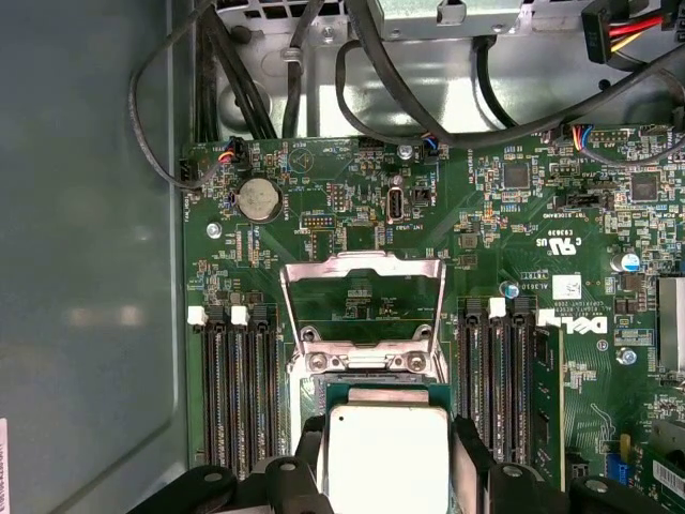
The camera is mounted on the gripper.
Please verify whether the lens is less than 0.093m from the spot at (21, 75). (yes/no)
No

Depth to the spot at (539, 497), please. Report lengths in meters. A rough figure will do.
0.10m

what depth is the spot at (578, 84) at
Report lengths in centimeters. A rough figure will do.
21cm

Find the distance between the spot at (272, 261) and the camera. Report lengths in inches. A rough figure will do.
8in

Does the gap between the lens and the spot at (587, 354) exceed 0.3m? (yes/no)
No

